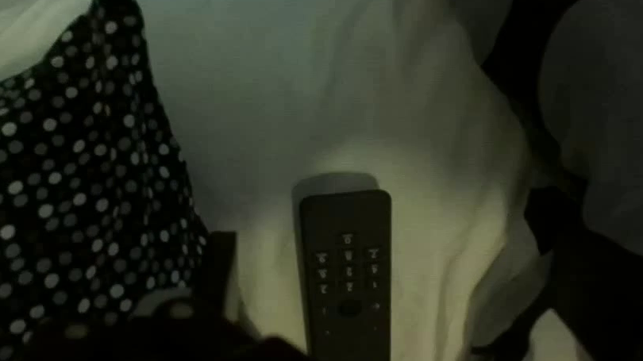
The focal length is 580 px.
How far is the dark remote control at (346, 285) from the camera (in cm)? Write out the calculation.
Real size ≈ 4.8 cm
Edge pixels: (302, 285), (389, 285)
Apparent size = 389 − 302 = 87 px
Distance = focal length × real size / apparent size = 580 × 4.8 / 87 = 32.0 cm
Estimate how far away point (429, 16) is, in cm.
29.7
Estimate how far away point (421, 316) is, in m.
0.34
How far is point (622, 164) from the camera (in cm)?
22.2
